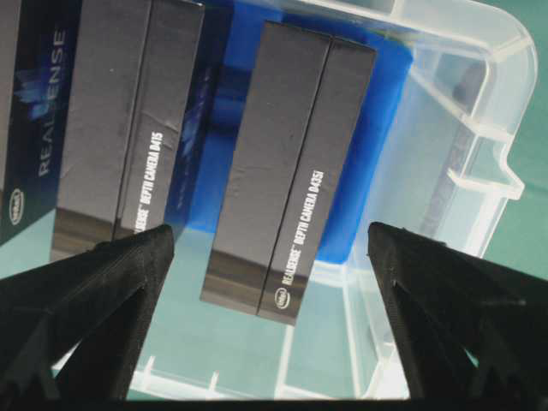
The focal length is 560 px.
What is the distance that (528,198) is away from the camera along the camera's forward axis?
35.7 cm

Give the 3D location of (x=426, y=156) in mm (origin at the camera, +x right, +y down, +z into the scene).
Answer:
(71, -26, 253)

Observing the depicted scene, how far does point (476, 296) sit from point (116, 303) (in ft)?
0.227

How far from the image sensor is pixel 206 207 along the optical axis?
14.47 inches

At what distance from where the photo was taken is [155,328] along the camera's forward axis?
0.288 m

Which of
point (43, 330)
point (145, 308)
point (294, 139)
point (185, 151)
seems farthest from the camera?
point (185, 151)

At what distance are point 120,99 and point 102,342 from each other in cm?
15.9

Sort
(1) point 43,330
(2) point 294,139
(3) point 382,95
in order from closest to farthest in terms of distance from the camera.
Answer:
(1) point 43,330 → (2) point 294,139 → (3) point 382,95

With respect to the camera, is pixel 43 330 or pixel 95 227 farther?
pixel 95 227

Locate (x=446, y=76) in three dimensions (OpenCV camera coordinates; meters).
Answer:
(0.078, -0.060, 0.247)

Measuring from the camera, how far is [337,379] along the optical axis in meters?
0.274

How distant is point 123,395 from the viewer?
0.394 feet

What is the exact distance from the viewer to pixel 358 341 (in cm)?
29.2

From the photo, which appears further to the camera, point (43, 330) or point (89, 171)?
point (89, 171)

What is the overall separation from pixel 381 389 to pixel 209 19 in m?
0.184

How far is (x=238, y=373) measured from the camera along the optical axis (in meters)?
0.269

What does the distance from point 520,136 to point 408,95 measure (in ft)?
0.284

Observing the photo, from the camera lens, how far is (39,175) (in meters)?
0.320

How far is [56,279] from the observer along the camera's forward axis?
0.340 feet

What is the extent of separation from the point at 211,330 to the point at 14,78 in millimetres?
157

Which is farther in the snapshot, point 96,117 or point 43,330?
point 96,117

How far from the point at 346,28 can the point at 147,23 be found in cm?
11.8

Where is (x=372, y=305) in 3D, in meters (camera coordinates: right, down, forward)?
(0.053, 0.048, 0.287)
